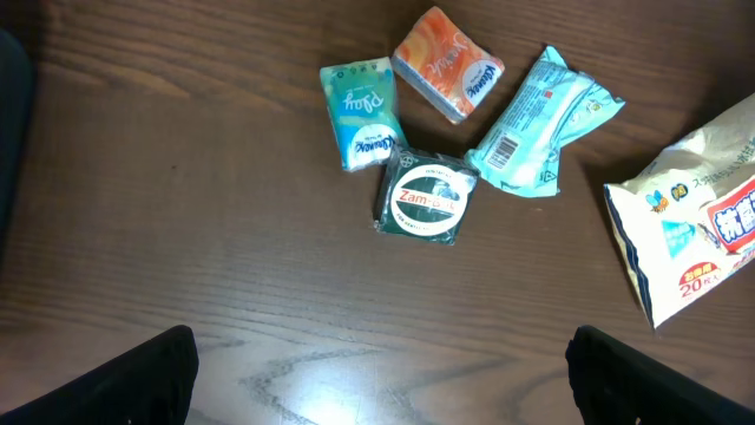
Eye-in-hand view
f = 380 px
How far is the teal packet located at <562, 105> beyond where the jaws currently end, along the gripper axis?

22.6 centimeters from the fingertips.

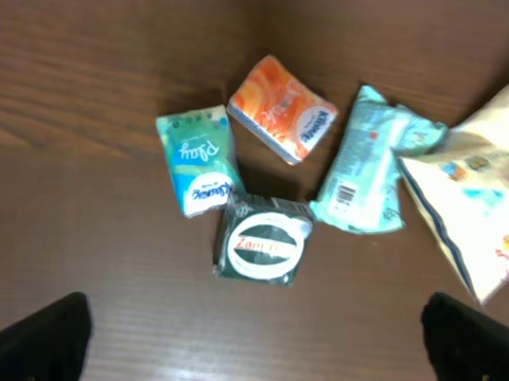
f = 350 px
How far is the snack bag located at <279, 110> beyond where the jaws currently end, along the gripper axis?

19.2 centimeters from the fingertips.

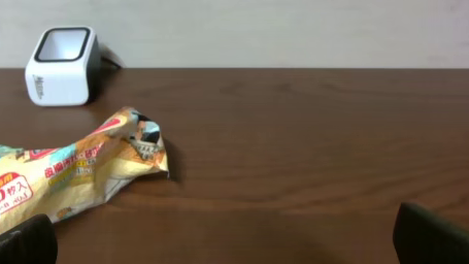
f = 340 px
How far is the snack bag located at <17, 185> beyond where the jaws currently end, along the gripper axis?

13.7 centimeters from the fingertips.

